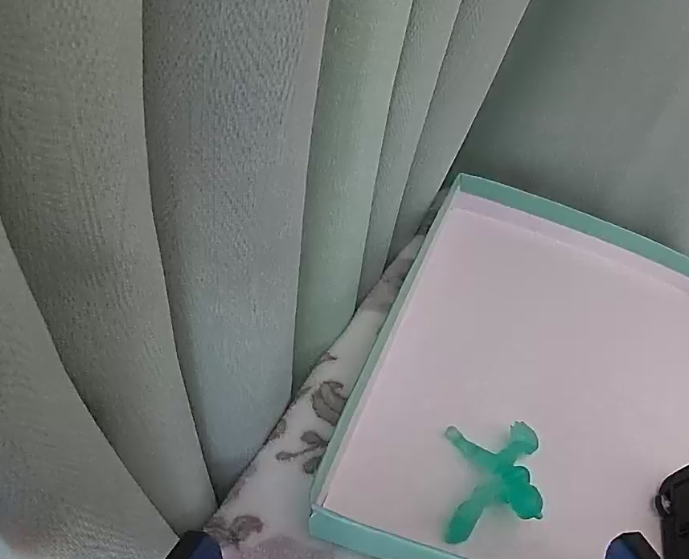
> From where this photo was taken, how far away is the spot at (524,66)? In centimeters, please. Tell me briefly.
The spot at (524,66) lies at roughly 34.9 centimeters from the camera.
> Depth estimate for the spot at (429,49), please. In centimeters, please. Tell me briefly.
From where the picture was taken, the spot at (429,49) is about 23.0 centimeters away.
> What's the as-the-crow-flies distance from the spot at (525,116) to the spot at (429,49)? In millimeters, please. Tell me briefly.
The Euclidean distance from the spot at (525,116) to the spot at (429,49) measures 176 millimeters.
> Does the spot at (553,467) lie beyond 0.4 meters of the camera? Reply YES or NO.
NO
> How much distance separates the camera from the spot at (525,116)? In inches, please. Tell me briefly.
The depth of the spot at (525,116) is 14.7 inches.
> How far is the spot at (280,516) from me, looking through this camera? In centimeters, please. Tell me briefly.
The spot at (280,516) has a depth from the camera of 19.0 centimeters.
